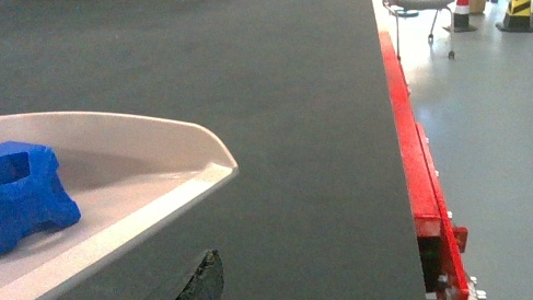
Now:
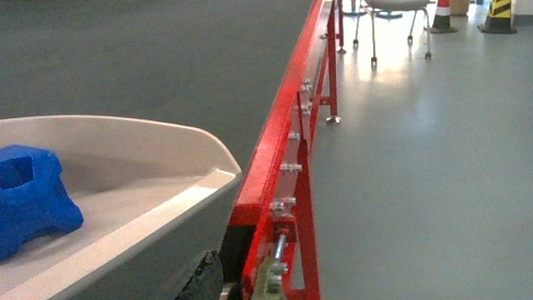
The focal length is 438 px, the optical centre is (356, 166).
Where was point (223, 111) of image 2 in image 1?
[339, 112]
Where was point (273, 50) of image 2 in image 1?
[357, 50]
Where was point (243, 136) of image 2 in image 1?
[373, 139]
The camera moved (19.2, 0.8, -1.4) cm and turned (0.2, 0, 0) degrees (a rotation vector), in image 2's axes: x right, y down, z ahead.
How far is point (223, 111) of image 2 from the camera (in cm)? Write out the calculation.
Same point in image 1: (339, 112)
Lens distortion: small
Without the rotation = (339, 112) rotated by (-0.2, 0, 0) degrees = (339, 114)
Disparity in x = 339 − 223 = 116 px
Pixels from centre = 339 − 356 = -17 px
Depth = (focal length × move right − pixels from centre × move ahead) ÷ disparity = (438 × 19.2 − (-17) × (-1.4)) ÷ 116 = (8409.6 − 23.8) ÷ 116 = 8385.8 ÷ 116 = 72.3 cm
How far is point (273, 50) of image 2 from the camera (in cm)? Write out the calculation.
Same point in image 1: (357, 50)
Lens distortion: small
Without the rotation = (357, 50) rotated by (-0.2, 0, 0) degrees = (357, 52)
Disparity in x = 357 − 273 = 84 px
Pixels from centre = 357 − 356 = 1 px
Depth = (focal length × move right − pixels from centre × move ahead) ÷ disparity = (438 × 19.2 − 1 × (-1.4)) ÷ 84 = (8409.6 − (-1.4)) ÷ 84 = 8411 ÷ 84 = 100.1 cm
